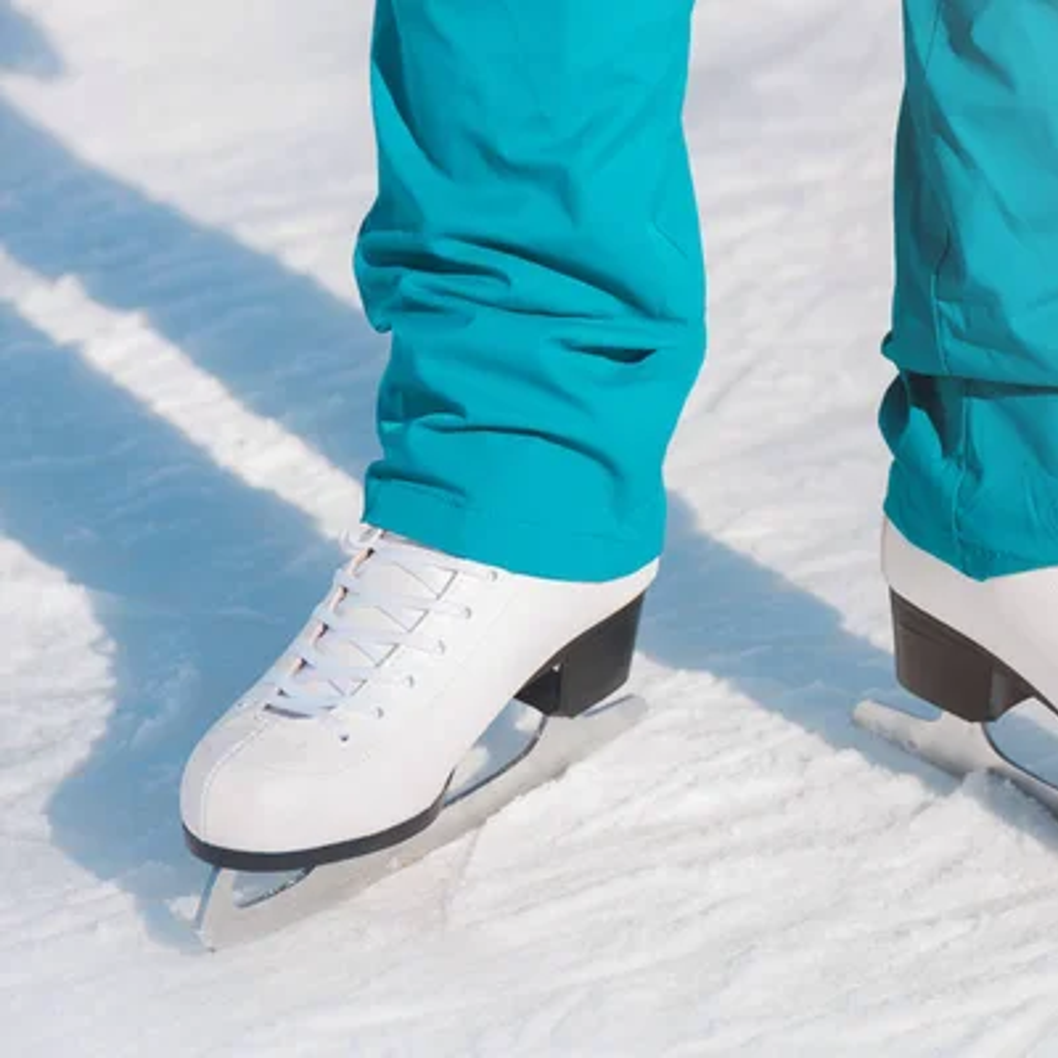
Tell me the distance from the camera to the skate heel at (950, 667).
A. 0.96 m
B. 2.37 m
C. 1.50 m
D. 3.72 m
C. 1.50 m
